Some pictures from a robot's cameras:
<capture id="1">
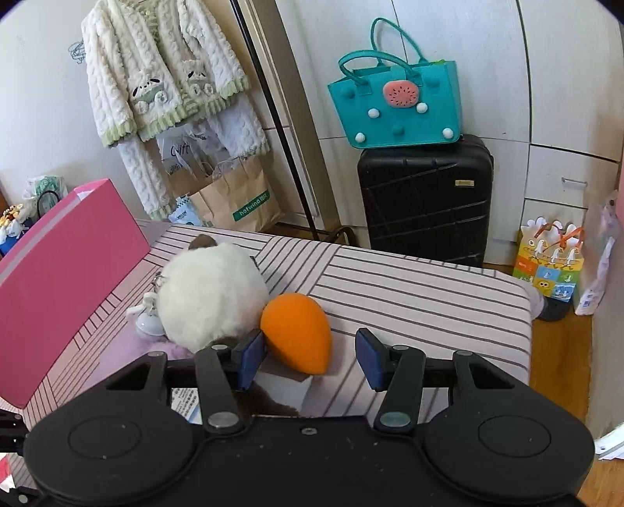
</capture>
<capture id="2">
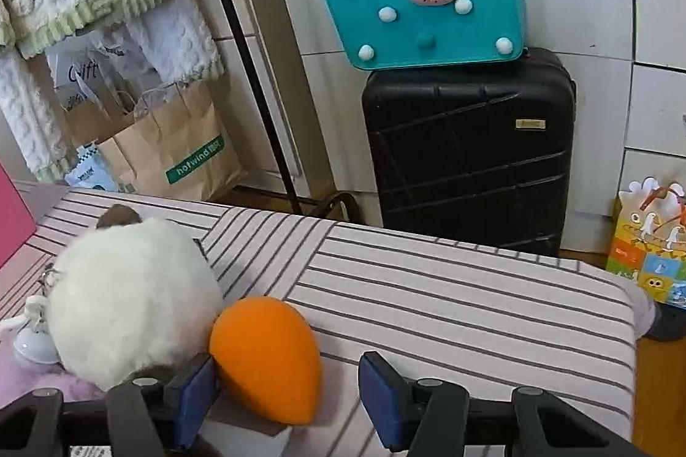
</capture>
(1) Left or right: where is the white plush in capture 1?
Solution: left
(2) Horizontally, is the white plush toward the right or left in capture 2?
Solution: left
